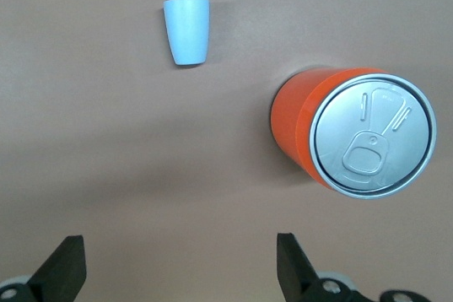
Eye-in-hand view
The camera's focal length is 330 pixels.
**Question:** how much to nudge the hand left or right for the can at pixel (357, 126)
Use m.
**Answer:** right 0.214 metres

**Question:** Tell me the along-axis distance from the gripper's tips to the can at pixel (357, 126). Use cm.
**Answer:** about 26.1 centimetres

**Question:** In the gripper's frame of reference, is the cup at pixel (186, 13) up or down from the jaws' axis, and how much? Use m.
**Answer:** up 0.189 metres

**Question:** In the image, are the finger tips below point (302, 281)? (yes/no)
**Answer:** no

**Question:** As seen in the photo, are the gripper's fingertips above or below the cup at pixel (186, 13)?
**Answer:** below

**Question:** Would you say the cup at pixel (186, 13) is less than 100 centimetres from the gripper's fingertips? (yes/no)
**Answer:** yes

